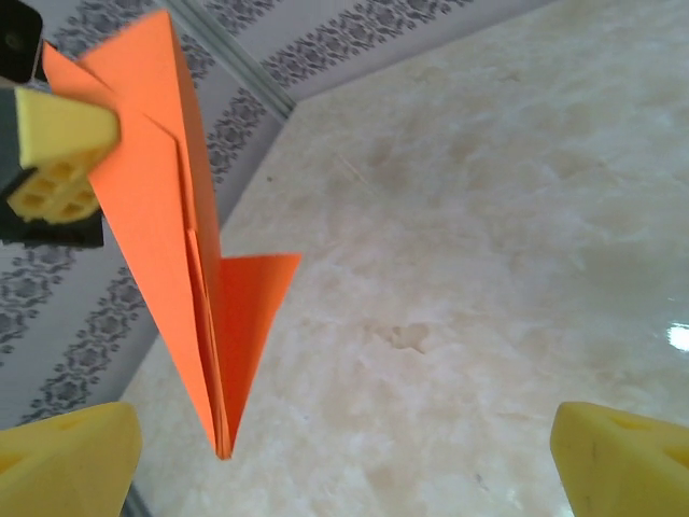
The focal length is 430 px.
Operator: Relative to the TCP, is the orange paper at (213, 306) off to the right? Reply YES or NO.
Robot: NO
Operator: How far to go forward till I'm level with the orange paper? In m, please. A rough figure will do.
Robot: roughly 0.07 meters
